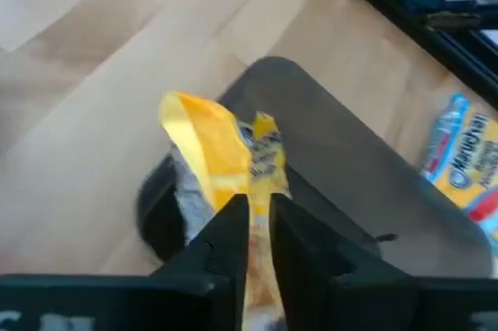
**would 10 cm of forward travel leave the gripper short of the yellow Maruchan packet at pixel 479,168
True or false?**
true

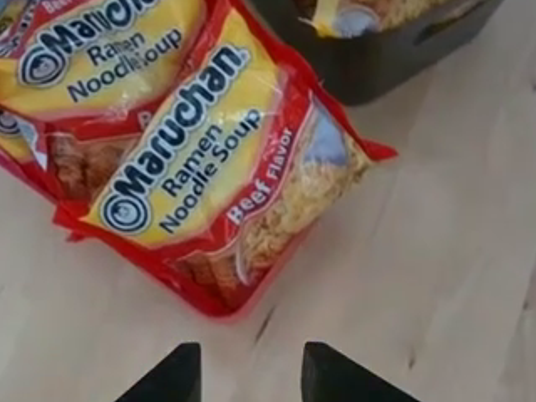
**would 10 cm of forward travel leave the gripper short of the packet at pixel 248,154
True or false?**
true

